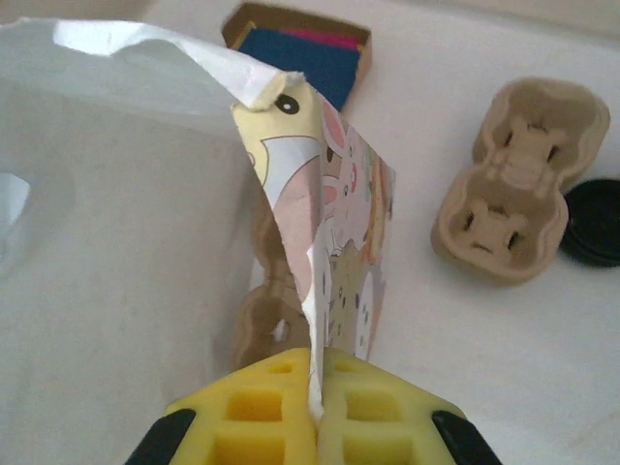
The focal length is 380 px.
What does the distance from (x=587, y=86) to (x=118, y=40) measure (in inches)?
22.70

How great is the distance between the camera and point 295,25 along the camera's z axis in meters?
0.55

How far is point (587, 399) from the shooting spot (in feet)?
1.18

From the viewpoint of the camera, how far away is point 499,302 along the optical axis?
1.321ft

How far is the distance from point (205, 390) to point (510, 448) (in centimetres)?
39.4

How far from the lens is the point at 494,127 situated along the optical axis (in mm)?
387

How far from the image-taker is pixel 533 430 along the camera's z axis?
1.170ft

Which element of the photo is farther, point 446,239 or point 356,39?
point 356,39

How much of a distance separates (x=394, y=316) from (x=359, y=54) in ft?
1.17

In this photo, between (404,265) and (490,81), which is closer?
(404,265)

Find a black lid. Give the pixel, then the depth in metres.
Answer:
(594, 223), 0.389 metres

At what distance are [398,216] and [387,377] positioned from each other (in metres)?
0.39

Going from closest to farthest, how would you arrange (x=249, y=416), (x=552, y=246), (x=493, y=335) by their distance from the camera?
(x=249, y=416) < (x=552, y=246) < (x=493, y=335)

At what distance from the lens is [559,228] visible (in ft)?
1.12

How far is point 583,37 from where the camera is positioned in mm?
520

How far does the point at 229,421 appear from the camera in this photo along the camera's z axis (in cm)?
6.1

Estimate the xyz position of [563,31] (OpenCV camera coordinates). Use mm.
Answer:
(358, -282, 528)

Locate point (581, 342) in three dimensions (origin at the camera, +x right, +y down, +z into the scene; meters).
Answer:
(0.273, 0.110, 0.376)
